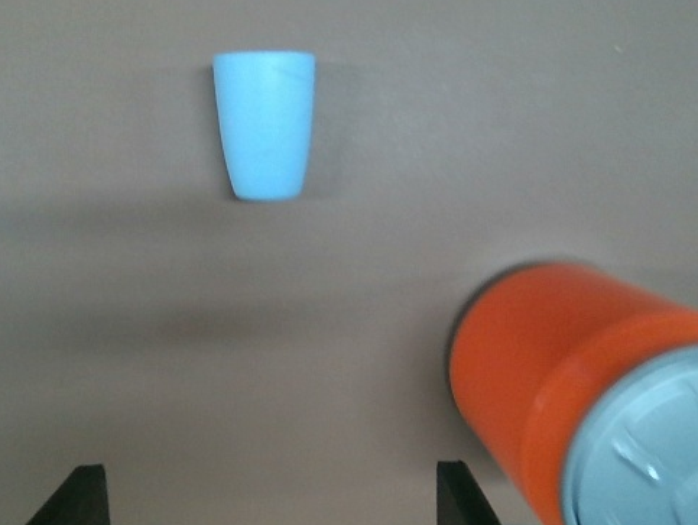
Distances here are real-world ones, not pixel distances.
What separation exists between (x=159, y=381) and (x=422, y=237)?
268mm

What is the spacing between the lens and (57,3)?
0.429 meters

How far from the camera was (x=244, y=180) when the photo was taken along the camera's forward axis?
1.382 feet

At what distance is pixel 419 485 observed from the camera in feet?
1.772

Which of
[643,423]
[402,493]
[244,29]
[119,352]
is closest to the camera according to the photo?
[643,423]

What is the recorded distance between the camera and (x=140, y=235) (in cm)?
47.0

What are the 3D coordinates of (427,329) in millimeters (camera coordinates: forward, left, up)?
(511, -70, -60)

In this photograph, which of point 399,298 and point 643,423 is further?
point 399,298

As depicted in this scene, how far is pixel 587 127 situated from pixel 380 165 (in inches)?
7.09

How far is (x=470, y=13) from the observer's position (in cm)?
46.5

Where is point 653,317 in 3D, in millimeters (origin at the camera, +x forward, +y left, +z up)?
(348, -183, -33)

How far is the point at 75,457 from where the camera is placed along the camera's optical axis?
50.0 centimetres

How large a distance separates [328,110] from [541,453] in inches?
11.91

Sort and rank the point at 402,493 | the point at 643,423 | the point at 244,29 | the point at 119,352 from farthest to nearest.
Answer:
the point at 402,493 > the point at 119,352 > the point at 244,29 > the point at 643,423

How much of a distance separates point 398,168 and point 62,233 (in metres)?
0.293

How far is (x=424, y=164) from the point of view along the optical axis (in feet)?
1.587

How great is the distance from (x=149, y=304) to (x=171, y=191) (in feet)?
0.333

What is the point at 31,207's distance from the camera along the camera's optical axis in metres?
0.455

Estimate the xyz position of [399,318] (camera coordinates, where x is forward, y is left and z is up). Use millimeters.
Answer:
(507, -45, -51)

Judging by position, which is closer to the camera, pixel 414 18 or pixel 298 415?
pixel 414 18

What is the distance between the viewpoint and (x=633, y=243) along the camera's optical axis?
51.6 centimetres

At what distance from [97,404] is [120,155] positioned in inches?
8.87

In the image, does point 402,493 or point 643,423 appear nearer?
point 643,423
